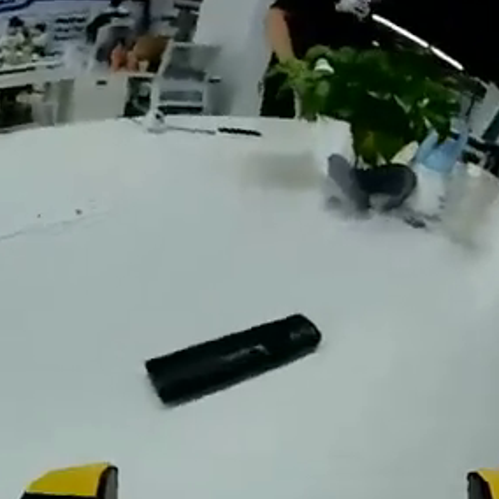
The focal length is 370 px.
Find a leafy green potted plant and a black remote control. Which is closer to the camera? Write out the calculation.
Leafy green potted plant: at (394, 97), depth ≈ 56.5 cm
Black remote control: at (195, 371), depth ≈ 26.6 cm
Compare the depths: 26.6 < 56.5
Closer to the camera: black remote control
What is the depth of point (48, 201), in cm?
43.9
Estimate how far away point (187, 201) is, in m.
0.522
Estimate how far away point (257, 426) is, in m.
0.253
